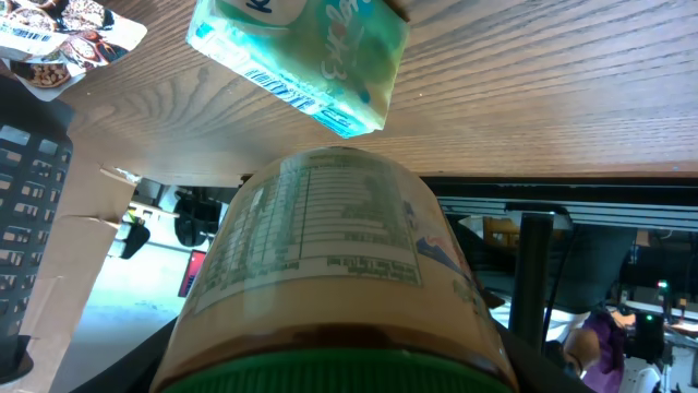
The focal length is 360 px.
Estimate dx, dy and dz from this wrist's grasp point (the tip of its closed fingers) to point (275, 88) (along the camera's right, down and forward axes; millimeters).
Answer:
(-25, -72, 29)

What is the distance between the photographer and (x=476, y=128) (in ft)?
0.749

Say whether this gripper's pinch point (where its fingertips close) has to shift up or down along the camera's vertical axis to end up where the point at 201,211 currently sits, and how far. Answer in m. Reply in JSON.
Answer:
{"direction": "down", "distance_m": 0.156}

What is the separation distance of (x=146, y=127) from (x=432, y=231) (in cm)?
41.7

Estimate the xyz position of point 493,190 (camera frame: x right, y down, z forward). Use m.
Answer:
(0.125, -0.004, 0.299)

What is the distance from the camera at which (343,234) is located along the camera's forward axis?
7.2cm

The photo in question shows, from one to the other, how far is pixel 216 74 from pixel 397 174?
194 millimetres

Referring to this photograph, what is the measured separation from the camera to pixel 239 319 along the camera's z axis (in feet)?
0.199

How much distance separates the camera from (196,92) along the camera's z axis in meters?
0.277

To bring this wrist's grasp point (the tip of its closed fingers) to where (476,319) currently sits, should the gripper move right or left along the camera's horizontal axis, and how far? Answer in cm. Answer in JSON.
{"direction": "right", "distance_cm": 2.6}

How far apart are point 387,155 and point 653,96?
0.597 feet

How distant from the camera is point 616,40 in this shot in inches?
5.36

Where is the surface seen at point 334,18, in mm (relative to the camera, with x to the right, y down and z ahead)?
(-4, -62, 123)

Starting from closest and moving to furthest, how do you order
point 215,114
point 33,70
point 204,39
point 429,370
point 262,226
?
point 429,370 → point 262,226 → point 204,39 → point 33,70 → point 215,114

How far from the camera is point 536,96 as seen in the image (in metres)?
0.181

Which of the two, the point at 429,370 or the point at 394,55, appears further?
the point at 394,55

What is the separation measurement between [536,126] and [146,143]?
0.473 meters

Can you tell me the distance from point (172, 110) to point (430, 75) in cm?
25.4

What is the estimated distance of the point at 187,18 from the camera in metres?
0.187

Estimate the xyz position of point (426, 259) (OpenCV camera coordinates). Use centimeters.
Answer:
(1.7, 1.3, 7.3)

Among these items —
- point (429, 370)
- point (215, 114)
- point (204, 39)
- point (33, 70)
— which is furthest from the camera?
point (215, 114)

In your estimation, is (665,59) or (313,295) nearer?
(313,295)

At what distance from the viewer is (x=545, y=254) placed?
0.965 ft

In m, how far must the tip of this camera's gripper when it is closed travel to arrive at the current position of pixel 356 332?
0.040

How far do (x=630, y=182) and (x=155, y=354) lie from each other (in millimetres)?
294

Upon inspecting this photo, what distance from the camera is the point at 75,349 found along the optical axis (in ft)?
11.867
